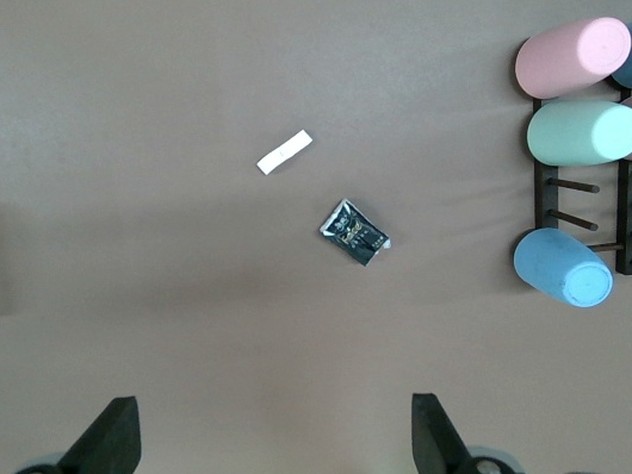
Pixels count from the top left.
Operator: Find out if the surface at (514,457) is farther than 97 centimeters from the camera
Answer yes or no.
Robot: No.
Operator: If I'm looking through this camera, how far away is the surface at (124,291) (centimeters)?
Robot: 62.6 centimeters.
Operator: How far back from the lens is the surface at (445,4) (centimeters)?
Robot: 54.3 centimeters.
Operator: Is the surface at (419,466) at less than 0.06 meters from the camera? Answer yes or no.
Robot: No.
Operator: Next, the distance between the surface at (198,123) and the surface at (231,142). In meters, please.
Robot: 0.048 meters.
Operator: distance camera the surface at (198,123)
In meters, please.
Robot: 0.576 meters.
